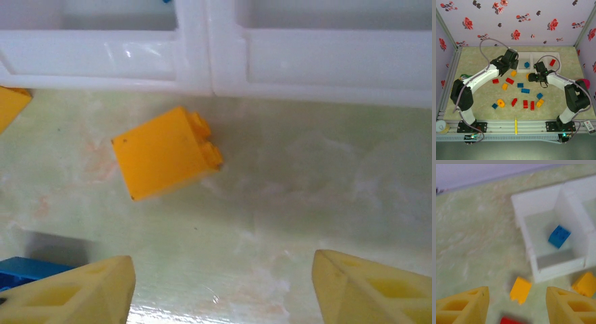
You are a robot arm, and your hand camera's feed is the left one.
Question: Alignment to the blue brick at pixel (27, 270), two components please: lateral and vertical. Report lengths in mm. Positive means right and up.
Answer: -107, -42

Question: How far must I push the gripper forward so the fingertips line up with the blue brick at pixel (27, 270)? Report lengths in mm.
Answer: 36

